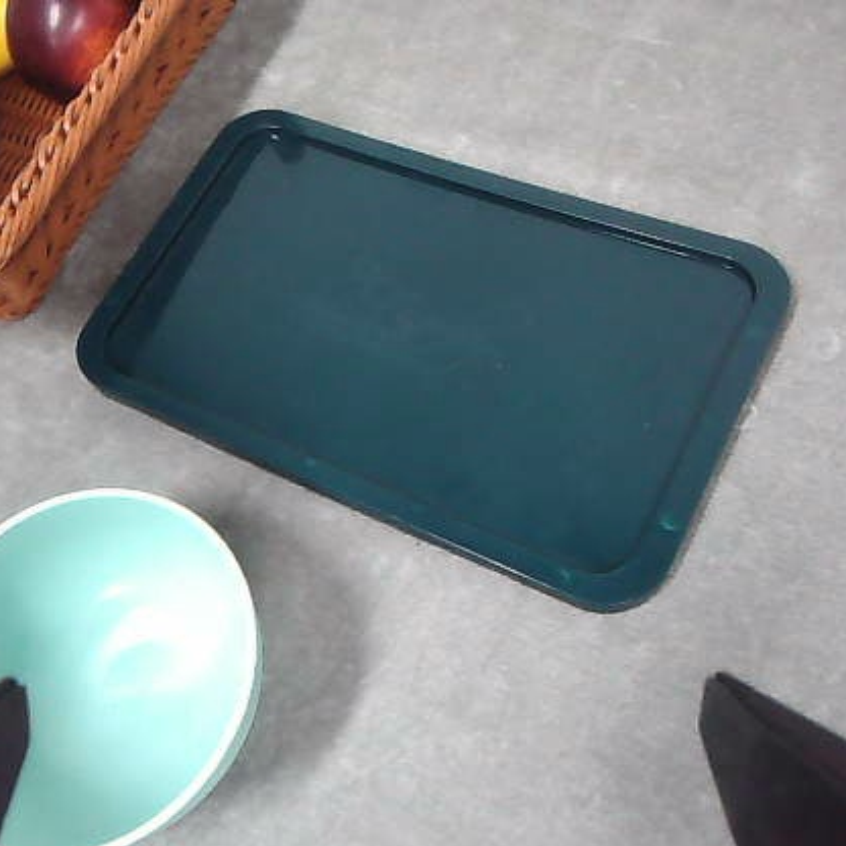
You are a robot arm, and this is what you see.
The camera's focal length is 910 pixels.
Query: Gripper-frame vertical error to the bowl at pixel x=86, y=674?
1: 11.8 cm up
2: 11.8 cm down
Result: 2
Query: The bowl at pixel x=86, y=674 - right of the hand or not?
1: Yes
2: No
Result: 2
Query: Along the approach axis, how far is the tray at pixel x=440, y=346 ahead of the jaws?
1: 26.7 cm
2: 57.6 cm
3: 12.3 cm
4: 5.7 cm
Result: 1
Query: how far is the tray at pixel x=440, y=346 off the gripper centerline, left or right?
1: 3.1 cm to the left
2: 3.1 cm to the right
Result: 2
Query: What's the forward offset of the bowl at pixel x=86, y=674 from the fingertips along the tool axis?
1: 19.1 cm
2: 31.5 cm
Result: 1
